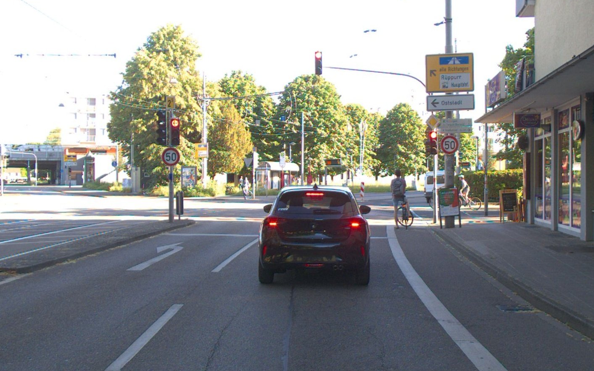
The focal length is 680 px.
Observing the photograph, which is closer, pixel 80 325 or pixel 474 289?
pixel 80 325

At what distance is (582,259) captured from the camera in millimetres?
11510

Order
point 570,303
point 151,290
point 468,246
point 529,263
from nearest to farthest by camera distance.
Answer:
point 570,303, point 151,290, point 529,263, point 468,246

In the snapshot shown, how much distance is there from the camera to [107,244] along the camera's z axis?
14.9 meters

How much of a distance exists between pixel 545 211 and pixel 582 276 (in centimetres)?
1002

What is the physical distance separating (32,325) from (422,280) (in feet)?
19.2

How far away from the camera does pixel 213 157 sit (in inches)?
2668

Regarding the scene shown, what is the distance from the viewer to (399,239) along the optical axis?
58.6 ft

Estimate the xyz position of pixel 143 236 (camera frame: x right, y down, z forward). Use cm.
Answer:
(-383, 122, 1721)

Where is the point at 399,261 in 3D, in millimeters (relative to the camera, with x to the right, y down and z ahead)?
(1990, 1411, 13112)

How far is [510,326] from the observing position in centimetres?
743

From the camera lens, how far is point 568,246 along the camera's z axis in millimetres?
13736

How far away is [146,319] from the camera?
25.2ft

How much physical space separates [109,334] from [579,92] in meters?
12.0

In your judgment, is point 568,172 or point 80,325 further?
point 568,172

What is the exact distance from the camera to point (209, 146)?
59.6 meters

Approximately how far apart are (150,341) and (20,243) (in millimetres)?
11071

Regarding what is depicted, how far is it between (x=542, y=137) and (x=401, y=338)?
14.6m

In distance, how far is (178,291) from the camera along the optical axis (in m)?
9.58

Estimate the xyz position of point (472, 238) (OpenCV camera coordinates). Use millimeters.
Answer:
(4344, 1241, 16624)

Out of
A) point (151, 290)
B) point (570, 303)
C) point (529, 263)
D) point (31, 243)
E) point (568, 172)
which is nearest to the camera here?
point (570, 303)

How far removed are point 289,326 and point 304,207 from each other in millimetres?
2849

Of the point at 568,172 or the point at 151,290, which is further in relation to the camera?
the point at 568,172
